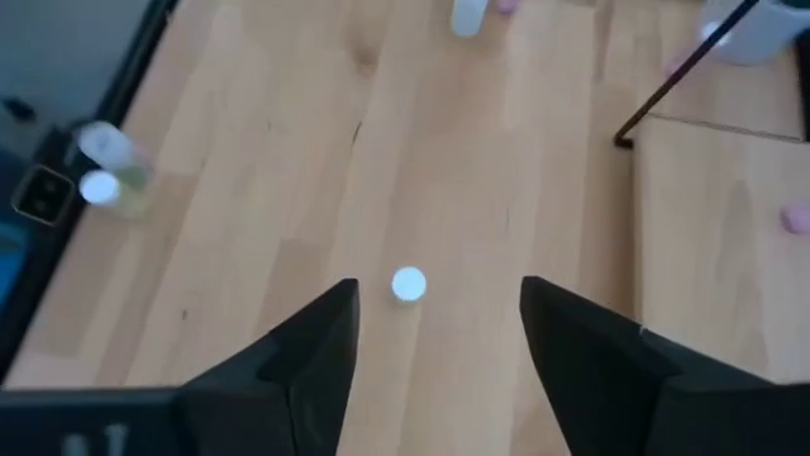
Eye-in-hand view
Looking at the picture, what's the actual width of the bottle?
1) 2.8cm
2) 5.6cm
3) 4.0cm
1)
What's the z-distance of the bottle from the camera?
1) 47.6cm
2) 31.9cm
3) 106.4cm
4) 71.2cm
2)
